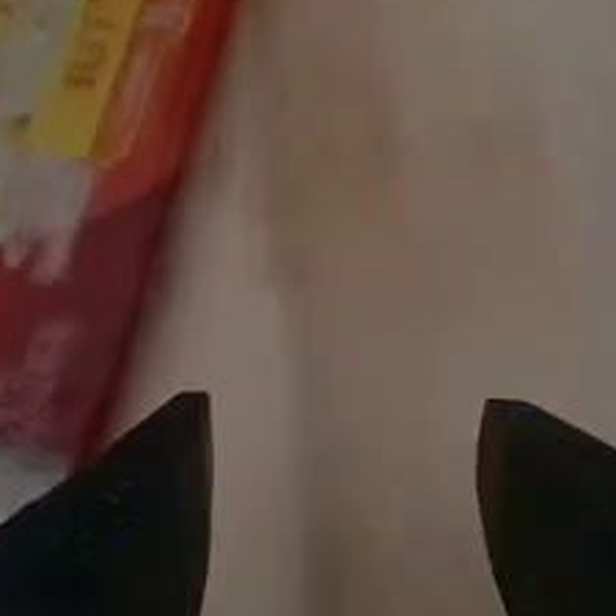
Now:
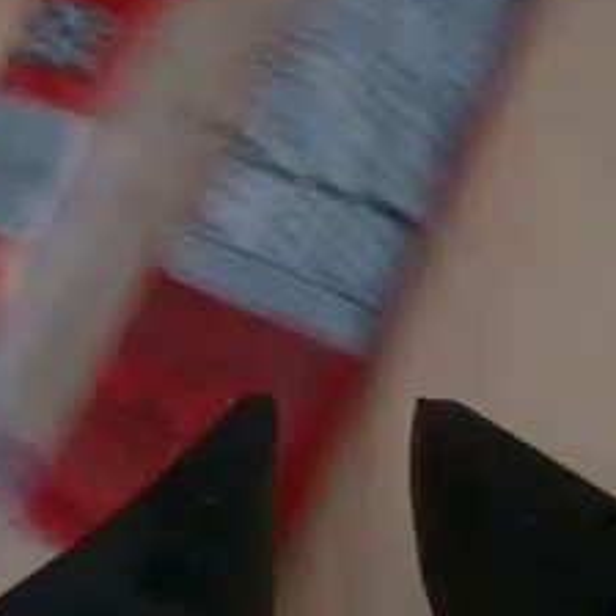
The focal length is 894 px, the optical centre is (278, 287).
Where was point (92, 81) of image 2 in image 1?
out of view
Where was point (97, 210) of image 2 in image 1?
out of view
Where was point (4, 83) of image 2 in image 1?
out of view
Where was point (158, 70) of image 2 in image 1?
out of view
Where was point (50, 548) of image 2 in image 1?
out of view
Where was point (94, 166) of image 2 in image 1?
out of view
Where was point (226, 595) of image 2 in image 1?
on the gripper
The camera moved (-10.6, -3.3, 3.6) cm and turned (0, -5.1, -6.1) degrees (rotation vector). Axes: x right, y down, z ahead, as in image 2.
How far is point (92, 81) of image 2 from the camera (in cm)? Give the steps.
Match in image 1: out of view, so can't triangulate
Estimated depth ~ 17.6 cm
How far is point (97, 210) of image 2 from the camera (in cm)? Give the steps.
Match in image 1: out of view, so can't triangulate
Estimated depth ~ 16.4 cm
